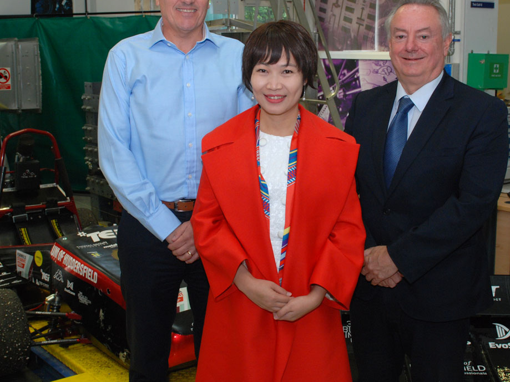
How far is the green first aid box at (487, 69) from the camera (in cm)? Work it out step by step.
Edges: (467, 70), (508, 70)
Physical span ≈ 32.6 cm
Apparent span = 508 - 467 = 41 px
Focal length ≈ 600 px
Depth = focal length × physical span / apparent span = 600 × 32.6 / 41 = 477.1 cm
